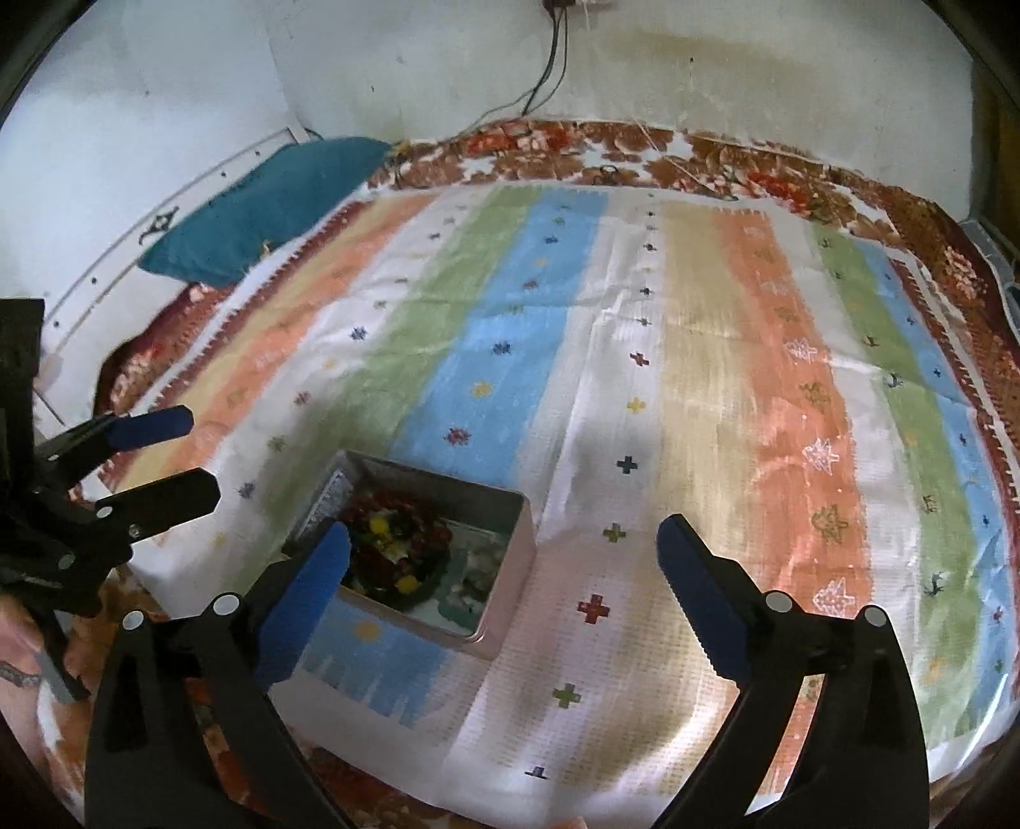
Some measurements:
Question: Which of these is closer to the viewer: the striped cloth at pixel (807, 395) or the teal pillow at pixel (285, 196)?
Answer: the striped cloth

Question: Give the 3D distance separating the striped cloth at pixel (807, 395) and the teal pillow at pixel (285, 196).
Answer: 103.0 cm

